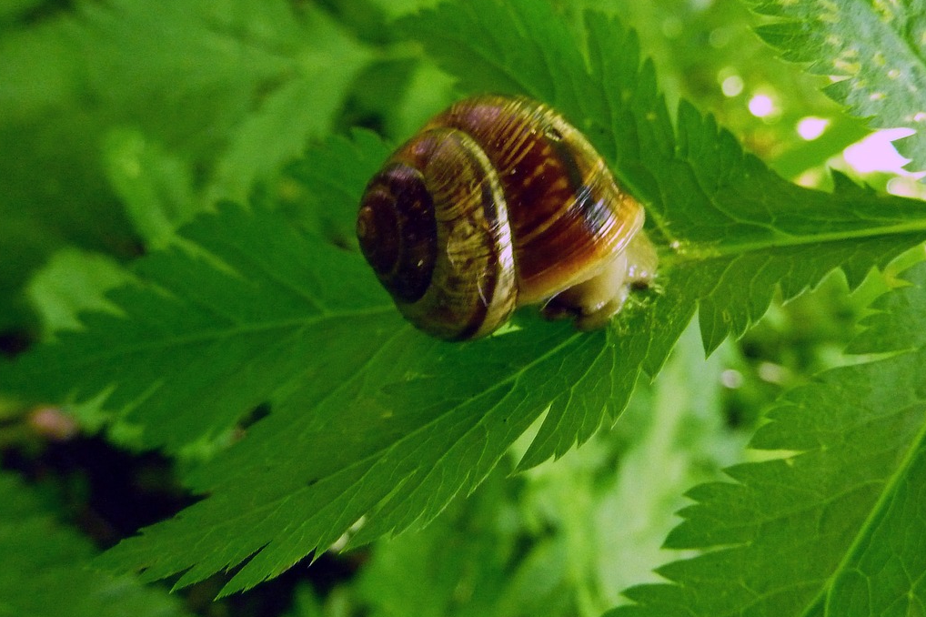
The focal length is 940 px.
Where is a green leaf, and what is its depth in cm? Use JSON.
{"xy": [405, 383], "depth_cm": 6.2}
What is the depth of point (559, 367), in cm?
6.3
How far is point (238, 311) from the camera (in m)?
0.076
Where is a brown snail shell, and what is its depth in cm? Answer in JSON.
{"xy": [499, 221], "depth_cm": 6.6}
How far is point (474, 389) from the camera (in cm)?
6.2
